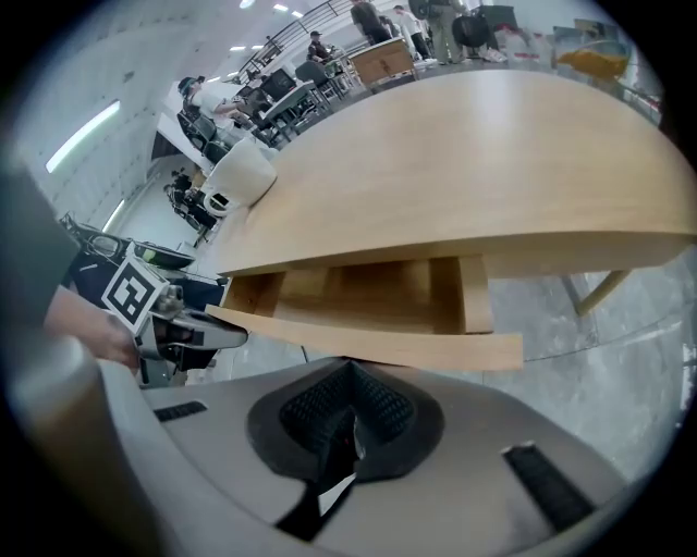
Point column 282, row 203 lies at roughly 19 cm from the camera.
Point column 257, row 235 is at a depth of 18 cm.
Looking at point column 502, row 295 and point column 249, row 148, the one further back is point column 502, row 295.
